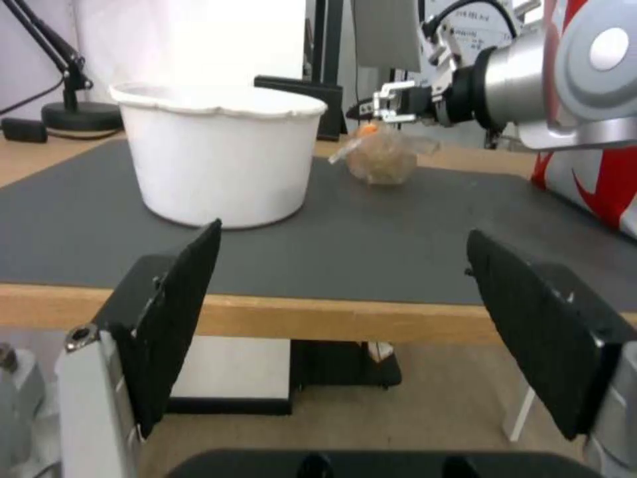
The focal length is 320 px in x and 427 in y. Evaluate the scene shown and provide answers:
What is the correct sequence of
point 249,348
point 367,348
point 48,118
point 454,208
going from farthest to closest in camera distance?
point 367,348 > point 249,348 > point 48,118 > point 454,208

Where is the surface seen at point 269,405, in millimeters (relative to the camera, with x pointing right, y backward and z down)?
(-178, -1149, 453)

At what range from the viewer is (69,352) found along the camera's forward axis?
0.227 ft

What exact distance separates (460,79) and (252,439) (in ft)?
3.407

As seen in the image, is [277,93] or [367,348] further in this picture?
[367,348]

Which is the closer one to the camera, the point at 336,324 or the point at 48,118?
the point at 336,324

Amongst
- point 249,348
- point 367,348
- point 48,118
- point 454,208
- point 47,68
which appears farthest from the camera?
point 367,348

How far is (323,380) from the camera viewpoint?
1266 millimetres

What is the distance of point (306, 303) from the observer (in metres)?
0.245

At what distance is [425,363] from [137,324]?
1503 millimetres

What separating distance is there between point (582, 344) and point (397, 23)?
6.449ft

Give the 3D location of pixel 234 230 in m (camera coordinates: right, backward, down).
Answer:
(-0.085, -0.324, -0.006)

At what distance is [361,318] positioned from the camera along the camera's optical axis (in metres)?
0.247

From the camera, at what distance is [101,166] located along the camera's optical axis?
44.3 cm

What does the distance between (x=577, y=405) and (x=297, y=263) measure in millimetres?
226

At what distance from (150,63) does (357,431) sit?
1063 millimetres

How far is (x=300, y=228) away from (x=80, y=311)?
19.7 centimetres

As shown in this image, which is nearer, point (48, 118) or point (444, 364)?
point (48, 118)

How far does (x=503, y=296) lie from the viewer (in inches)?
4.01

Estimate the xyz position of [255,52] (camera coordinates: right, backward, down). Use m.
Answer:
(-0.159, -0.796, -0.344)

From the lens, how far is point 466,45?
9.192ft

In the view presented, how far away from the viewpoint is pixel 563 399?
8.0 cm

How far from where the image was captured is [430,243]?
0.340 meters
